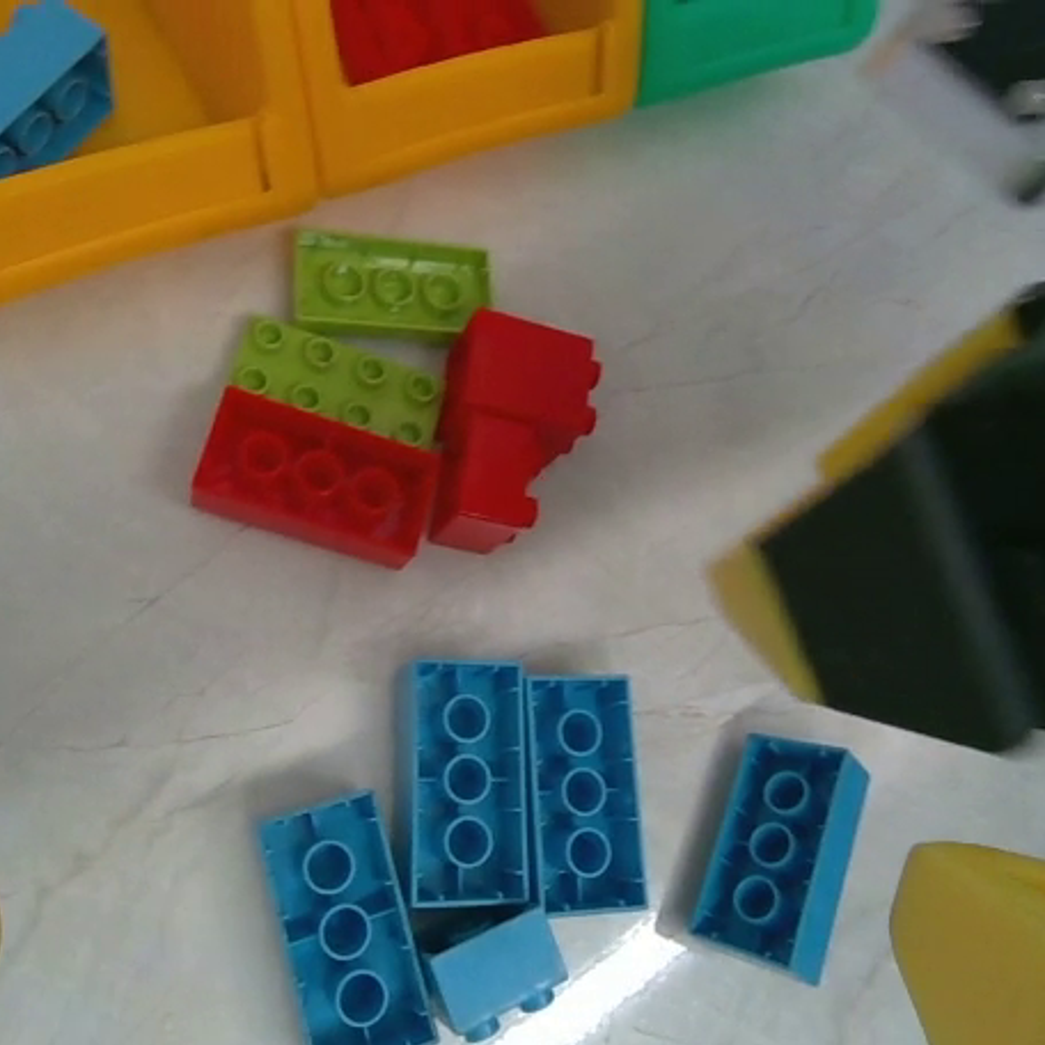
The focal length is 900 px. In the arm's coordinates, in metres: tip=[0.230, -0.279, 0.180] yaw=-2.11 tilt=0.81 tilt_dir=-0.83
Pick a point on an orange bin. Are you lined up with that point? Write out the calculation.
Orange bin: pixel (202, 150)
Spot straight below the gripper: (277, 865)
Error right in the image ≈ -0.033 m
Error up in the image ≈ 0.183 m
Image right, in the arm's axes = (cos(yaw), sin(yaw)) = (cos(-2.11), sin(-2.11)) = (-0.513, -0.858)
Image up, in the arm's axes = (-sin(yaw), cos(yaw)) = (0.858, -0.513)
Move = error right · image right + error up · image up = -0.033 · (-0.513, -0.858) + 0.183 · (0.858, -0.513) = (0.174, -0.066) m
Goal = tip + move = (0.230, -0.279) + (0.174, -0.066) = (0.404, -0.345) m
Length of the move = √(0.174² + (-0.066)²) = 0.186 m
Lined up (within 0.02 m)? 0.186 ≥ 0.02, so no
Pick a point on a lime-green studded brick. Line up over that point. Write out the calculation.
Lime-green studded brick: pixel (289, 365)
Spot straight below the gripper: (277, 865)
Error right in the image ≈ -0.002 m
Error up in the image ≈ 0.142 m
Image right, in the arm's axes = (cos(yaw), sin(yaw)) = (cos(-2.11), sin(-2.11)) = (-0.513, -0.858)
Image up, in the arm's axes = (-sin(yaw), cos(yaw)) = (0.858, -0.513)
Move = error right · image right + error up · image up = -0.002 · (-0.513, -0.858) + 0.142 · (0.858, -0.513) = (0.123, -0.071) m
Goal = tip + move = (0.230, -0.279) + (0.123, -0.071) = (0.353, -0.350) m
Length of the move = √(0.123² + (-0.071)²) = 0.142 m
Lined up to begin with (within 0.02 m)? 0.142 ≥ 0.02, so no
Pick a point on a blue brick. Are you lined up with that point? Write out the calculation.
Blue brick: pixel (340, 904)
Spot straight below the gripper: (277, 865)
Error right in the image ≈ 0.016 m
Error up in the image ≈ -0.009 m
Image right, in the arm's axes = (cos(yaw), sin(yaw)) = (cos(-2.11), sin(-2.11)) = (-0.513, -0.858)
Image up, in the arm's axes = (-sin(yaw), cos(yaw)) = (0.858, -0.513)
Move = error right · image right + error up · image up = 0.016 · (-0.513, -0.858) + (-0.009) · (0.858, -0.513) = (-0.016, -0.009) m
Goal = tip + move = (0.230, -0.279) + (-0.016, -0.009) = (0.214, -0.288) m
Length of the move = √((-0.016)² + (-0.009)²) = 0.018 m
Lined up (within 0.02 m)? 0.018 < 0.02, so yes
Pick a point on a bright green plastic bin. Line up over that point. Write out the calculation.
Bright green plastic bin: pixel (702, 44)
Spot straight below the gripper: (277, 865)
Error right in the image ≈ 0.129 m
Error up in the image ≈ 0.267 m
Image right, in the arm's axes = (cos(yaw), sin(yaw)) = (cos(-2.11), sin(-2.11)) = (-0.513, -0.858)
Image up, in the arm's axes = (-sin(yaw), cos(yaw)) = (0.858, -0.513)
Move = error right · image right + error up · image up = 0.129 · (-0.513, -0.858) + 0.267 · (0.858, -0.513) = (0.163, -0.248) m
Goal = tip + move = (0.230, -0.279) + (0.163, -0.248) = (0.393, -0.527) m
Length of the move = √(0.163² + (-0.248)²) = 0.297 m
Lined up to begin with (within 0.02 m)? 0.297 ≥ 0.02, so no
